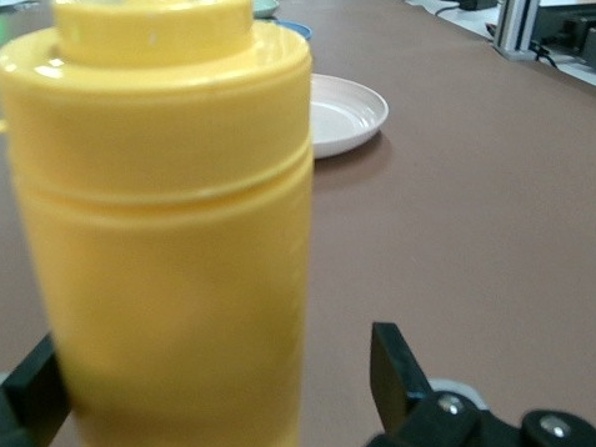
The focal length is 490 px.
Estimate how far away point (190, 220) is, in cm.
8.3
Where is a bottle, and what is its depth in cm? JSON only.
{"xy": [155, 219], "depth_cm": 8.1}
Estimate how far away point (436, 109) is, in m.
0.517
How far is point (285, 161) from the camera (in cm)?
9.0
